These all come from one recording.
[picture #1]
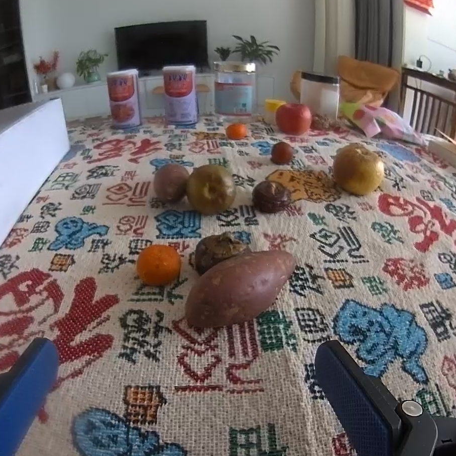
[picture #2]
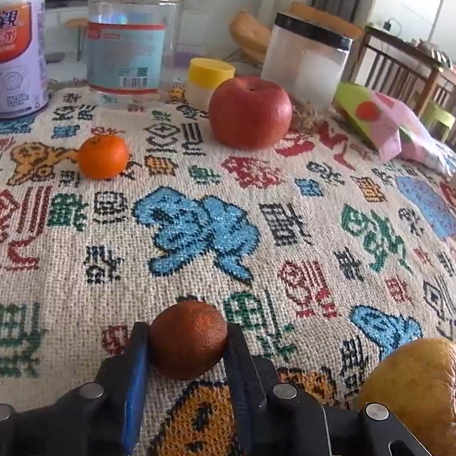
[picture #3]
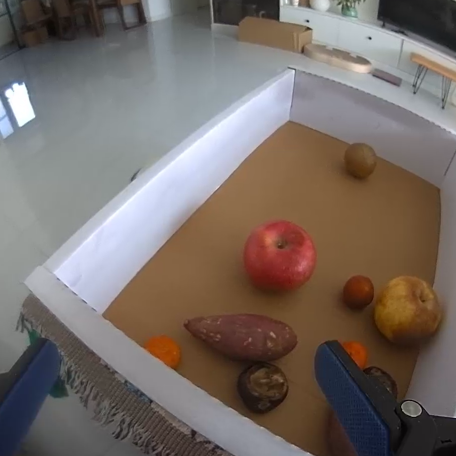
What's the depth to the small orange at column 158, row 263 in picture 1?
about 8.6 in

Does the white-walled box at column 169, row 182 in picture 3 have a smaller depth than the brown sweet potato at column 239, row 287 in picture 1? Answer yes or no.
no

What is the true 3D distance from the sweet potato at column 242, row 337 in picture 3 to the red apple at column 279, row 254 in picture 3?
about 2.9 in

